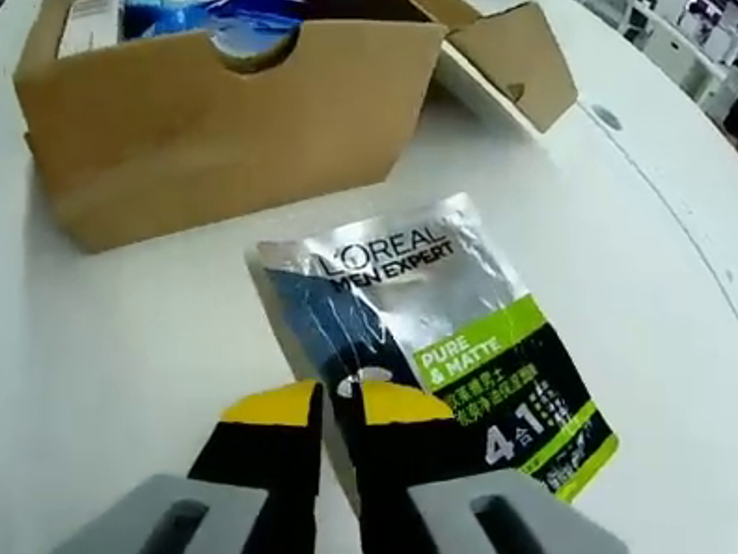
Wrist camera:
Prompt: Give a pixel on a white table, and its distance along the optical axis in metres.
Response: (73, 385), 0.112 m

Prompt: Farther one, the silver-and-green pouch at (437, 338) or the surface at (630, 256)?
Response: Between the silver-and-green pouch at (437, 338) and the surface at (630, 256), the one lying at greater depth is the surface at (630, 256).

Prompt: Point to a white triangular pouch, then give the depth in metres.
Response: I don't see any white triangular pouch in this image.

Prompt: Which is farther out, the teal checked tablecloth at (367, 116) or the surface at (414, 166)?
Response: No teal checked tablecloth in view, so I can't say.

